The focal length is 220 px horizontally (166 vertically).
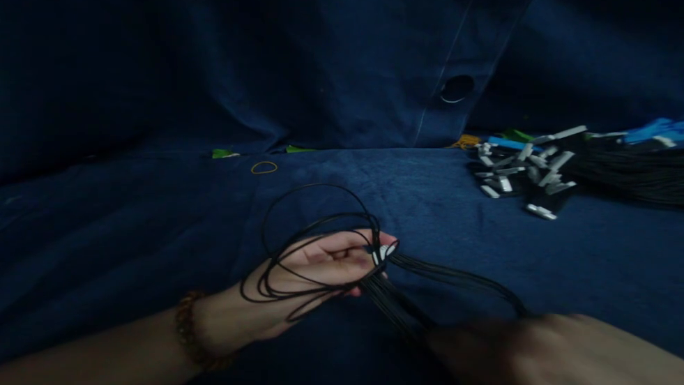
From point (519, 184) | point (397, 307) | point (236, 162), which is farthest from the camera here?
point (236, 162)

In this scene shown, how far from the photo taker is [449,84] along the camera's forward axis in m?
0.350

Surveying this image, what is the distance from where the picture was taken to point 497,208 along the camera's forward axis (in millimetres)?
294

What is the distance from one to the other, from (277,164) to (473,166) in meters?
0.341

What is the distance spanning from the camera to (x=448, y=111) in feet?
1.244

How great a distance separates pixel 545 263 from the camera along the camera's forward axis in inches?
9.02

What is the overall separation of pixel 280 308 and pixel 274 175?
0.270 meters

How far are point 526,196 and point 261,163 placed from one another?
404mm

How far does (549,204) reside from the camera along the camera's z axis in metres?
0.295

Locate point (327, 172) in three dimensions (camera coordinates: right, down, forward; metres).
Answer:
(-0.025, -0.045, 0.368)

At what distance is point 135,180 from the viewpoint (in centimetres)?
34.3

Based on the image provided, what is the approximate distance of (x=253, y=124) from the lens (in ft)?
1.239

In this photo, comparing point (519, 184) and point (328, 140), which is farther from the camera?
point (328, 140)

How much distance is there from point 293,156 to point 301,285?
31.6cm

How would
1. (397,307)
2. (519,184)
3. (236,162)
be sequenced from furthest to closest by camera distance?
(236,162) > (519,184) > (397,307)

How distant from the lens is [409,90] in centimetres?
35.5

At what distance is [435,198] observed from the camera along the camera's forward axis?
314 millimetres

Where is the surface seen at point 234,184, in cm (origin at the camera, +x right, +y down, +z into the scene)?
(-16.8, -1.7, 33.8)

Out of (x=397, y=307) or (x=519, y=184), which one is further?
(x=519, y=184)

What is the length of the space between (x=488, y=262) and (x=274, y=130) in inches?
15.67

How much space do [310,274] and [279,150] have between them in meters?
0.341

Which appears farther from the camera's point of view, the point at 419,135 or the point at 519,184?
the point at 419,135

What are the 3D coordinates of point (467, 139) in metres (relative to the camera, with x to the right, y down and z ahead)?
(0.264, -0.151, 0.477)
